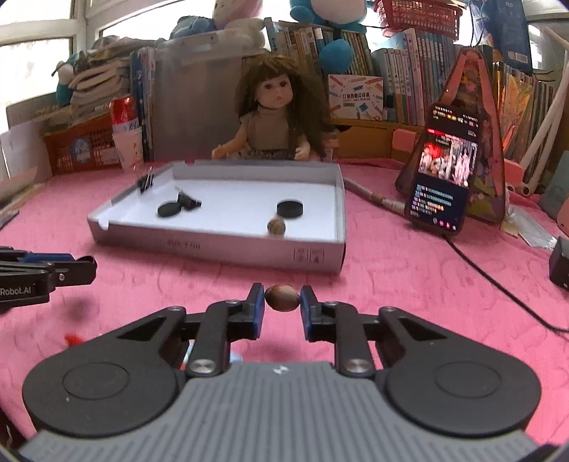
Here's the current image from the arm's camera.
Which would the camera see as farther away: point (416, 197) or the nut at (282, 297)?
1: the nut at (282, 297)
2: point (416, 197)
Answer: 2: point (416, 197)
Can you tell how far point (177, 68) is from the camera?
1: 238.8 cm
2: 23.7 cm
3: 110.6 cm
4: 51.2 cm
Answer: 4: 51.2 cm
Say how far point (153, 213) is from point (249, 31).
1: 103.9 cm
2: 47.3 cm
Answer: 2: 47.3 cm
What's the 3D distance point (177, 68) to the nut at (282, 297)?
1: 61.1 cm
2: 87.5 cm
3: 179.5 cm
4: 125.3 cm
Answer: 1: 61.1 cm
